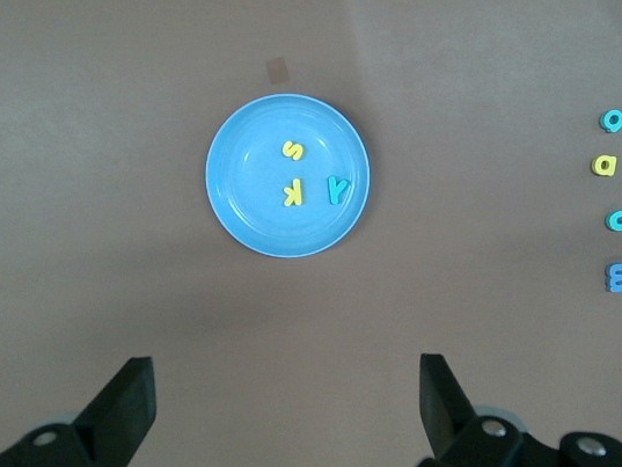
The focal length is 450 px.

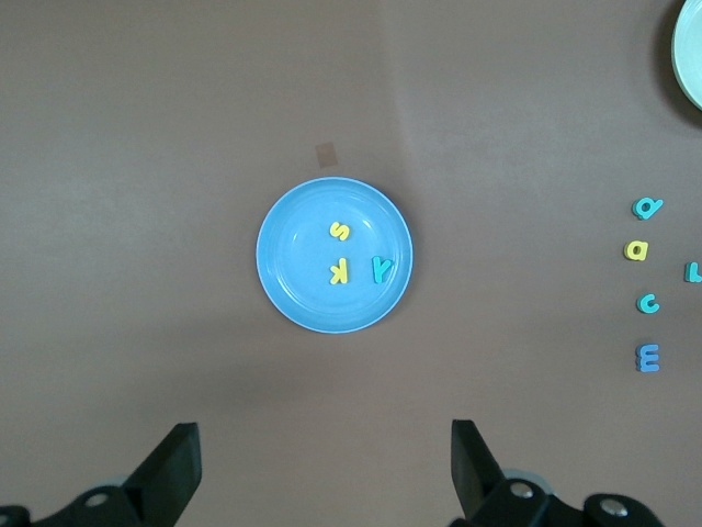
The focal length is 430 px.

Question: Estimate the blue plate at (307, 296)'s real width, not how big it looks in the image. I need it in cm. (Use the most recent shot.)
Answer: 19.9 centimetres

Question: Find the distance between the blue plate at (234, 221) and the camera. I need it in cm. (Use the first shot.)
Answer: 56.0 centimetres

